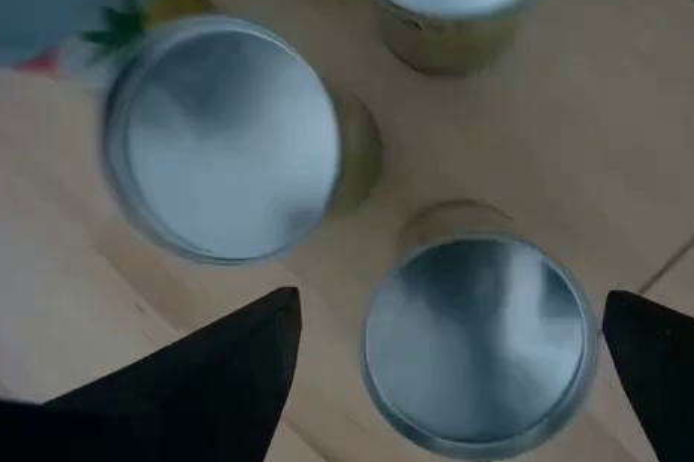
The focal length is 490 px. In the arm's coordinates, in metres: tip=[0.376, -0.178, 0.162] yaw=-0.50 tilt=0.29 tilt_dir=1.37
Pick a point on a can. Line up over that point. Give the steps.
Can: at (243, 147)
Going straight down, the gripper lands at: (465, 292)
Offset right in the image ~ -0.061 m
Offset up in the image ~ 0.042 m
Image right, in the arm's axes = (cos(yaw), sin(yaw)) = (cos(-0.50), sin(-0.50)) = (0.878, -0.479)
Image up, in the arm's axes = (-sin(yaw), cos(yaw)) = (0.479, 0.878)
Move = offset right * image right + offset up * image up = -0.061 * (0.878, -0.479) + 0.042 * (0.479, 0.878) = (-0.033, 0.066) m
Target = tip + move = (0.376, -0.178) + (-0.033, 0.066) = (0.343, -0.112) m
Distance to move = sqrt((-0.033)**2 + 0.066**2) = 0.074 m
Already lined up (within 0.02 m)? 0.074 >= 0.02, so no
